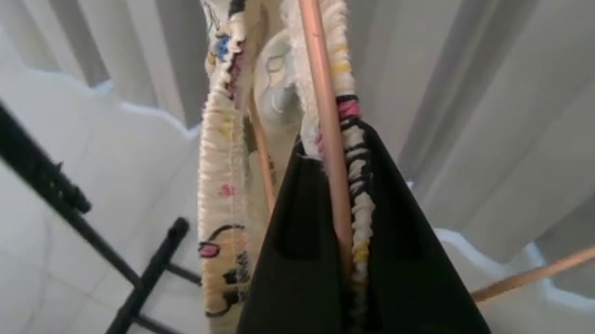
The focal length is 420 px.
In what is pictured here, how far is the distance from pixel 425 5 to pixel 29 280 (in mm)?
1125

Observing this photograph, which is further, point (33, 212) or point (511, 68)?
point (33, 212)

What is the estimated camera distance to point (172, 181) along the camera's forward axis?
4.039 feet

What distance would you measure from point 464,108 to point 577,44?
0.779 ft

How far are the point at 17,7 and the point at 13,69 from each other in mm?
275

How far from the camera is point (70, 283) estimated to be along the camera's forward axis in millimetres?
1081

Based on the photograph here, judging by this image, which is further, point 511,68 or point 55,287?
point 55,287

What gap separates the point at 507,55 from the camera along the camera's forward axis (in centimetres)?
66.6

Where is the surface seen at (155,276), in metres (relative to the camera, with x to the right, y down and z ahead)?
(-0.365, 0.279, 1.095)

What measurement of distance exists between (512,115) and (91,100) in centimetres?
121.3

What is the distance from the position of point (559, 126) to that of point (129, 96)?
116.5 cm

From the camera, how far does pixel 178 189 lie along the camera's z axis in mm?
1222

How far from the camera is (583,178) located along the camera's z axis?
0.796 meters

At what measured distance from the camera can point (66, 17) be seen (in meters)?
1.132

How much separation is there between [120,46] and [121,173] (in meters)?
0.366

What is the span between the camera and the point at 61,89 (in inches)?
53.42

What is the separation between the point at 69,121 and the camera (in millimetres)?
1307

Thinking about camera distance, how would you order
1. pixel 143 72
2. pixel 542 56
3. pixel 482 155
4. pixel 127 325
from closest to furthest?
pixel 542 56 < pixel 482 155 < pixel 127 325 < pixel 143 72

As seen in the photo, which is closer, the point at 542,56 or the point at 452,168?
the point at 542,56

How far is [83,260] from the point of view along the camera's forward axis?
111.2cm

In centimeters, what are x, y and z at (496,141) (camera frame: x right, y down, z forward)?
(39.5, -5.2, 82.3)

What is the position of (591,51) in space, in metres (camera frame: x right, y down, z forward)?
(0.434, -0.170, 0.599)

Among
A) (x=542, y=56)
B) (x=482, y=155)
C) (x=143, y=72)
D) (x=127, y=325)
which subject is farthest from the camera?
(x=143, y=72)
